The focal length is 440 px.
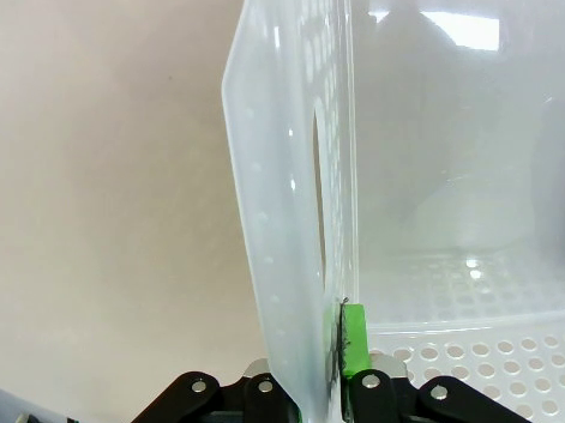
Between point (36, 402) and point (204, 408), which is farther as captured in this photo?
point (36, 402)

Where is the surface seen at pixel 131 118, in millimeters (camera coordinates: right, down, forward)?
(-69, -42, 186)

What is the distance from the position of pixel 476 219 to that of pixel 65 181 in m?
0.21

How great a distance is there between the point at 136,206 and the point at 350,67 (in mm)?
123

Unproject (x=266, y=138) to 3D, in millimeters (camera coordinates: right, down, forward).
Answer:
(-3, -12, 73)

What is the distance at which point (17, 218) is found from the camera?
9.35 inches

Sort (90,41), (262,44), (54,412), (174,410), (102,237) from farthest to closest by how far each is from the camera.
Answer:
(54,412)
(102,237)
(90,41)
(174,410)
(262,44)

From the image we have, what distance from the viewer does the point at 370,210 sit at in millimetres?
189

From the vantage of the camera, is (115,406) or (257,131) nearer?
(257,131)

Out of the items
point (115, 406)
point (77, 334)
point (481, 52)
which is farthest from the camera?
point (115, 406)

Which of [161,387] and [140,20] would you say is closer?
[140,20]

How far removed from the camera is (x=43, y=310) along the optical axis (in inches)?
10.93

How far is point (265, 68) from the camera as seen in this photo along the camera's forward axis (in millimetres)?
68

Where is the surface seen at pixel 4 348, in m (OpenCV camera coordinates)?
(-0.258, 0.125, 0.329)

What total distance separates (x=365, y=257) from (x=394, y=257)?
0.54 inches

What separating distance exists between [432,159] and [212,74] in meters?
0.10

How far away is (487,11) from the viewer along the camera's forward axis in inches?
5.43

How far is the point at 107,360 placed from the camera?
0.29m

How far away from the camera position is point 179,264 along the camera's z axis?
222 millimetres

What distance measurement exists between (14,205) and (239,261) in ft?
0.48

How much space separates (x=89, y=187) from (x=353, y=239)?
0.14 metres

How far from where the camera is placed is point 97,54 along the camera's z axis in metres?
0.17

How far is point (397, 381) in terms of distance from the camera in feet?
0.34
